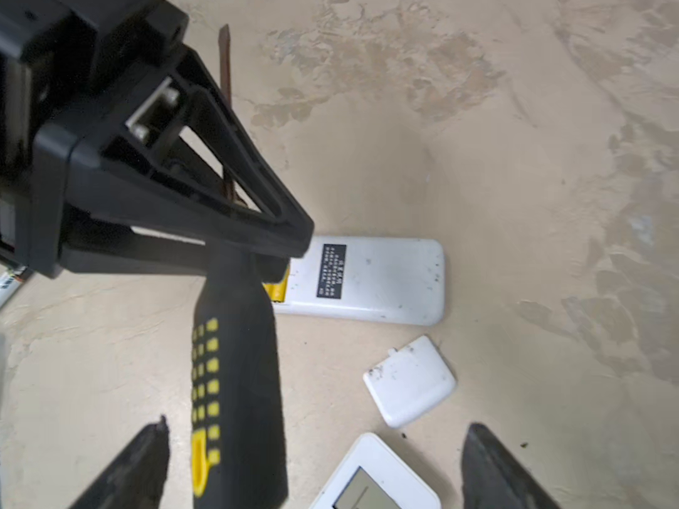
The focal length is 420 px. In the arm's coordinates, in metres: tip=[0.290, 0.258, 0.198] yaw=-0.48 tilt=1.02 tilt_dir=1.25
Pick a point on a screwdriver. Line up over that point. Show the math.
Screwdriver: at (236, 396)
Going straight down, the gripper lands at: (384, 468)
Gap right in the picture ~ -0.024 m
Gap up in the picture ~ 0.014 m
Picture right, in the arm's axes = (cos(yaw), sin(yaw)) = (cos(-0.48), sin(-0.48)) = (0.887, -0.462)
Picture up, in the arm's axes = (-sin(yaw), cos(yaw)) = (0.462, 0.887)
Move = gap right * picture right + gap up * picture up = -0.024 * (0.887, -0.462) + 0.014 * (0.462, 0.887) = (-0.015, 0.024) m
New position = tip + move = (0.290, 0.258) + (-0.015, 0.024) = (0.275, 0.282) m
Distance to move = sqrt((-0.015)**2 + 0.024**2) = 0.028 m
Lined up to begin with (within 0.02 m)? 0.028 >= 0.02, so no
